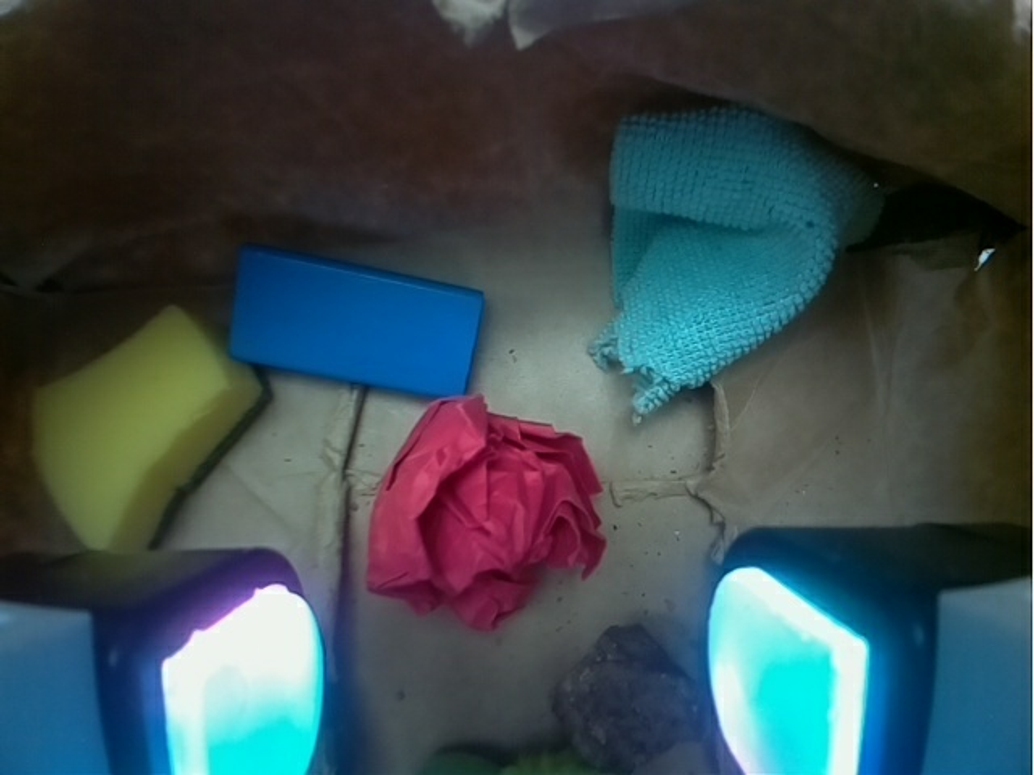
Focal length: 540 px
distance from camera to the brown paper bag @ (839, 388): 14cm
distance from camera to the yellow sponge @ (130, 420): 12cm
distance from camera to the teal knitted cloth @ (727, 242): 13cm
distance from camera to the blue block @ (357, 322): 13cm
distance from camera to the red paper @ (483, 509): 10cm
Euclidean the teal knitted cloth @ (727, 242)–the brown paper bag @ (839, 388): 6cm
